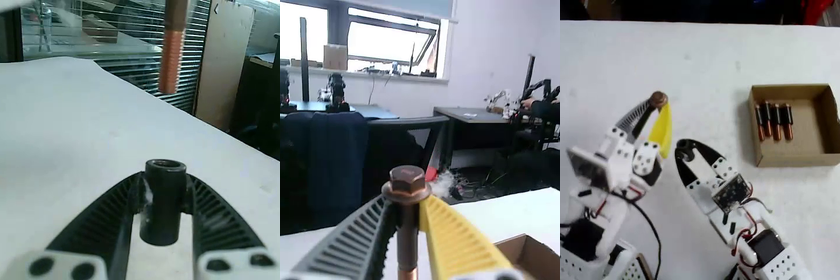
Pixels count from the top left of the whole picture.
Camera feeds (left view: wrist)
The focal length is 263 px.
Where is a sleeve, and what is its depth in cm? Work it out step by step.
Location: (163, 205)
Edge pixels: (162, 246), (166, 159)
Size in the image = √((166 - 162)² + (246 - 159)²) = 87 px
True size ≈ 4.1 cm
Distance from the camera = focal length × true size / size in the image = 263 × 4.1 / 87 = 12.4 cm
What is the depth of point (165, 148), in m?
0.412
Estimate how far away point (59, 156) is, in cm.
33.8
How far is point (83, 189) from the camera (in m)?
0.296
